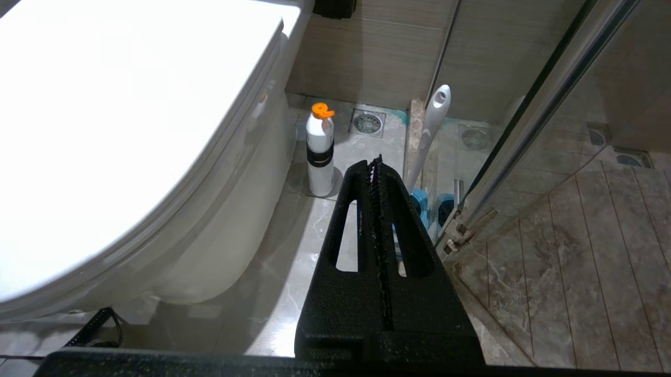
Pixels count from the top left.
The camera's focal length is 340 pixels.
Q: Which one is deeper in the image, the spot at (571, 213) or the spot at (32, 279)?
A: the spot at (571, 213)
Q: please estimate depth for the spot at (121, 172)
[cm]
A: ~36.5 cm
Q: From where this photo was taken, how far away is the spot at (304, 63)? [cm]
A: ~89.7 cm
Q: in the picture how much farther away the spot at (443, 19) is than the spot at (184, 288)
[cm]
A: ~14.0 cm
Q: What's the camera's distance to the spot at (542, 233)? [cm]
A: ~76.0 cm
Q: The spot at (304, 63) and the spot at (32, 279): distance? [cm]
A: ~74.8 cm
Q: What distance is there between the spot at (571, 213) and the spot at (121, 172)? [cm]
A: ~90.7 cm
